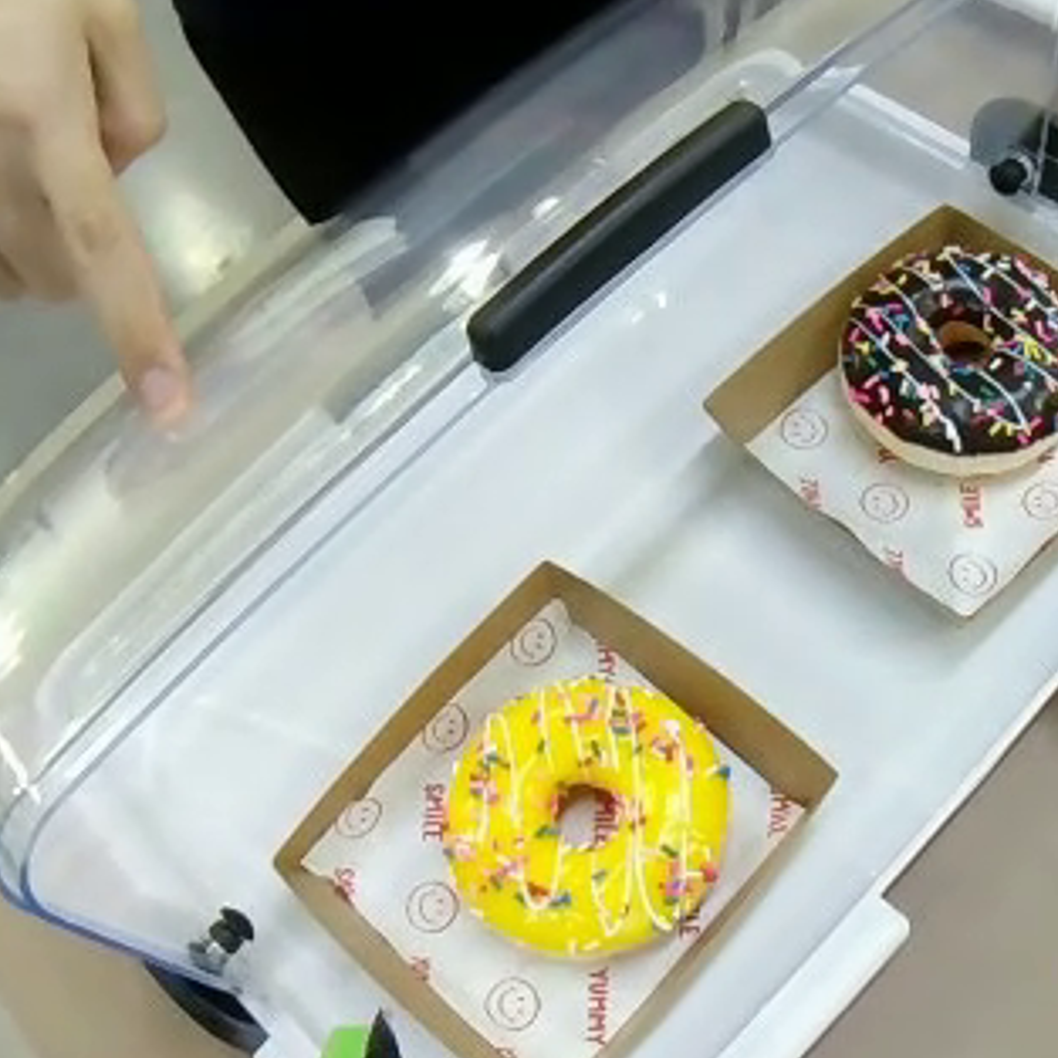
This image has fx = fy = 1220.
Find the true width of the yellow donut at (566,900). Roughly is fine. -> 9 cm
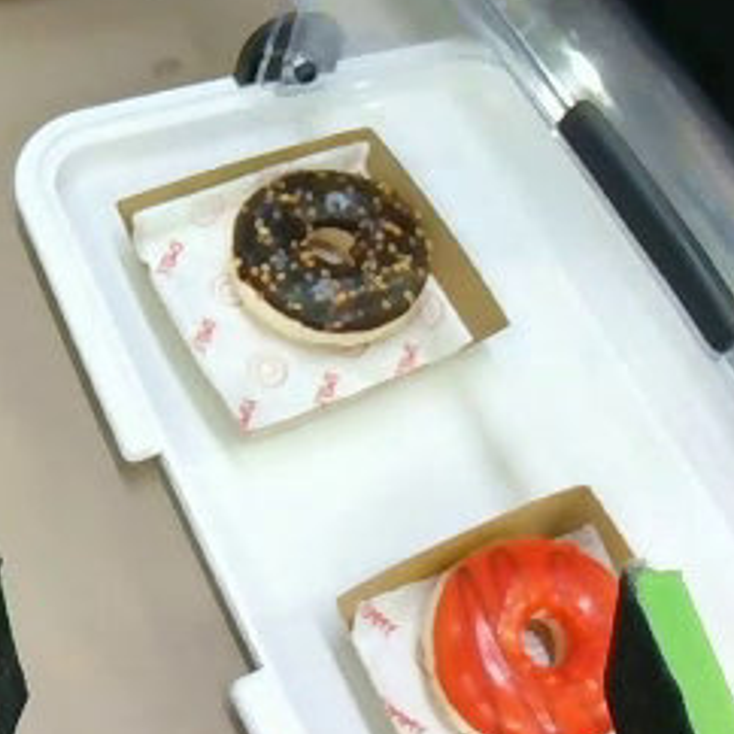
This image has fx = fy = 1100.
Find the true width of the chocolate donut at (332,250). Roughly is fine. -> 9 cm
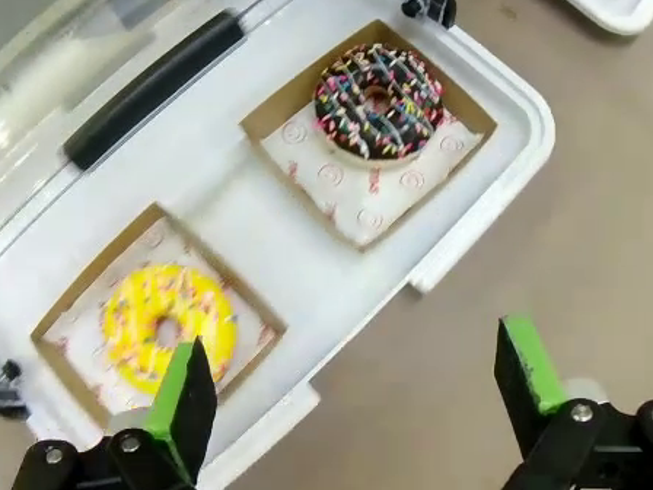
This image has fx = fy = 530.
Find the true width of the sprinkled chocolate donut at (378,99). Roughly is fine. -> 9 cm
